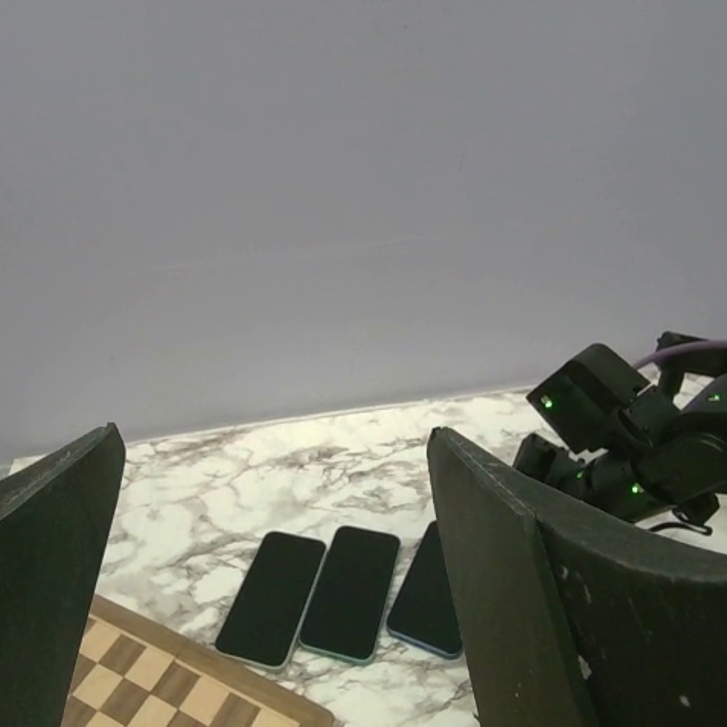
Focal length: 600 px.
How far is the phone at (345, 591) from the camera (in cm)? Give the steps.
True size: about 6.9 cm
Edge pixels: (317, 583), (386, 603)
Apparent size = sqrt((386 - 317)^2 + (603 - 583)^2) = 72 px
Depth = focal length * true size / apparent size = 600 * 6.9 / 72 = 57.5 cm
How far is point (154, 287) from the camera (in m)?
0.707
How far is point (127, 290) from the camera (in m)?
0.702
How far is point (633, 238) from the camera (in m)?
0.773
